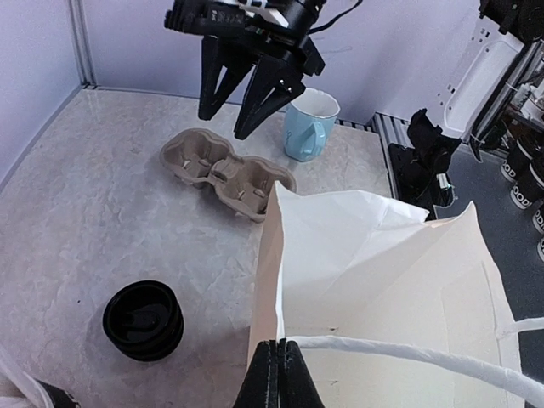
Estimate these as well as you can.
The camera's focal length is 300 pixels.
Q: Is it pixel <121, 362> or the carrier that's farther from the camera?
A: the carrier
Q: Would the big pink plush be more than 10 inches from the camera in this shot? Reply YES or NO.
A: I can't spot any big pink plush.
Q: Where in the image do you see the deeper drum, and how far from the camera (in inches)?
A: I don't see the deeper drum anywhere in the frame.
